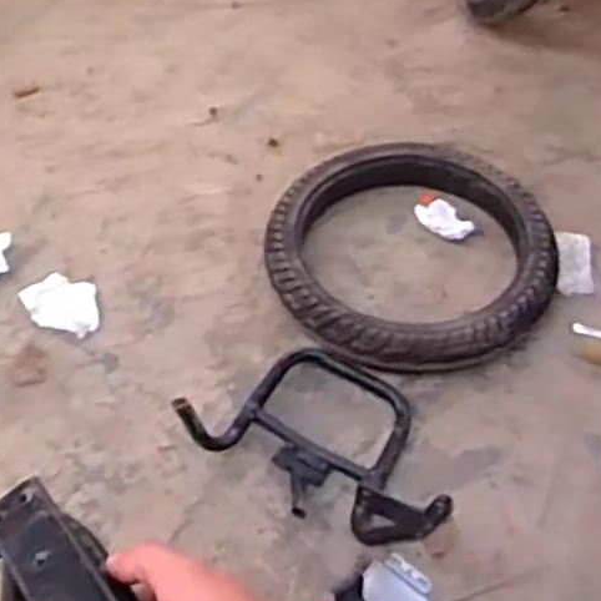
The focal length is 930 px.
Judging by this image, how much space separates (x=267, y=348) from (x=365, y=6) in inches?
26.88

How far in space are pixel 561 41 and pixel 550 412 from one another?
703mm

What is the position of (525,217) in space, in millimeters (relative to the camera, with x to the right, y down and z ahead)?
(288, -109, 1210)

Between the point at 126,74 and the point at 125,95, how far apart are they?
57 millimetres

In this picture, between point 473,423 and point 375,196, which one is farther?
point 375,196

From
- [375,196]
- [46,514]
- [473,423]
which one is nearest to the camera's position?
[46,514]

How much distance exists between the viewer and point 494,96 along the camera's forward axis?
1.422 metres

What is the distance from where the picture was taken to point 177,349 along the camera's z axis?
3.800 feet

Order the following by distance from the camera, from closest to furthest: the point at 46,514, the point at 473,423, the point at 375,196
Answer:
the point at 46,514 < the point at 473,423 < the point at 375,196

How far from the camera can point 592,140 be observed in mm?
1348

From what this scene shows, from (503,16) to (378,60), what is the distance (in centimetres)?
20.4

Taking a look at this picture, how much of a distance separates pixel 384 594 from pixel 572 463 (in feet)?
0.896

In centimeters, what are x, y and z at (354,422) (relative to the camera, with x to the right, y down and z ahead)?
(5.9, 13.1, 108.2)

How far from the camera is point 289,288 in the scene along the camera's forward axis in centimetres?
113.4

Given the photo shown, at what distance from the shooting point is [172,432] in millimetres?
1078

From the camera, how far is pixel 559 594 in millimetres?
984

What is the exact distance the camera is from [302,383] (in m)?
1.126

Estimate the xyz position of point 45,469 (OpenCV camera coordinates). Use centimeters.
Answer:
(-28.4, 18.4, 106.7)

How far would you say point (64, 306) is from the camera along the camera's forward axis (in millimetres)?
1165

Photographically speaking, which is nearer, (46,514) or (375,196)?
(46,514)

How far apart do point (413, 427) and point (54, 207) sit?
1.858 ft

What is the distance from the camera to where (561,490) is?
106.3cm
